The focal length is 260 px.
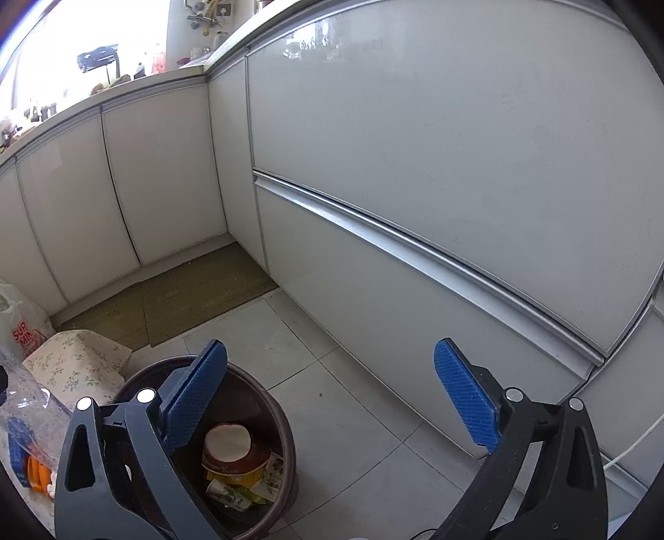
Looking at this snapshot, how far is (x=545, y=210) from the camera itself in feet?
0.506

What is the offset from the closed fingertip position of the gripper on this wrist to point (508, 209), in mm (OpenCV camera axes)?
(156, -91, 54)

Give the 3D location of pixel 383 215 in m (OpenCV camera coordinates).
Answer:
(0.065, -0.070, 0.313)

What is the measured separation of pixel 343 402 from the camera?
20.79 inches

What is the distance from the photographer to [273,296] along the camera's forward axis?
0.824 metres

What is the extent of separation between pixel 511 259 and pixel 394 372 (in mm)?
307

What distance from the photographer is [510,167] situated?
16.7 cm

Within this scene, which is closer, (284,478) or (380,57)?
(284,478)

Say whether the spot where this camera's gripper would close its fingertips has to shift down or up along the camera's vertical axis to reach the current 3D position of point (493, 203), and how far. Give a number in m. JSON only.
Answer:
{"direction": "up", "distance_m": 0.098}

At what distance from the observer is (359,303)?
437 mm

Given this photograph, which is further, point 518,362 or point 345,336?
point 345,336

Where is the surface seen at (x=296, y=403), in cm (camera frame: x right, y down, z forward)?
(-8.1, 30.1, 52.6)

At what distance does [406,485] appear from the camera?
35.7 cm

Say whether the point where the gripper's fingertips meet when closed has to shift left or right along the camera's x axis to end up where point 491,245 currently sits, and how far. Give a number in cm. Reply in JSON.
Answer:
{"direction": "right", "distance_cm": 15.2}

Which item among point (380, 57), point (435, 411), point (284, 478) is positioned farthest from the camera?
point (435, 411)

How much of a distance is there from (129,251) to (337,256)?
0.850 m

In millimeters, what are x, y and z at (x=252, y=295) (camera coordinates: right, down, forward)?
(-266, 82, 823)

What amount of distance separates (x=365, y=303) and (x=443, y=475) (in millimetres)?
409

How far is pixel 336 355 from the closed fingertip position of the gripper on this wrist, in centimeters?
53.9

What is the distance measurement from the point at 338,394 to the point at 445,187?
1.624 ft

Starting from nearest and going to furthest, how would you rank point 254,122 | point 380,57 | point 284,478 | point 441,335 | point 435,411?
point 284,478 → point 380,57 → point 441,335 → point 435,411 → point 254,122

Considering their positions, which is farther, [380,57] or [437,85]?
[380,57]

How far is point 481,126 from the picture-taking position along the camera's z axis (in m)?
0.171

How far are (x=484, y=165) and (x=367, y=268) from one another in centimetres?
23.0

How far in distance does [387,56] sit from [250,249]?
73.9 centimetres

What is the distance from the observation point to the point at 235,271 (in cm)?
93.4

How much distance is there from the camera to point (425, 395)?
37.7 cm
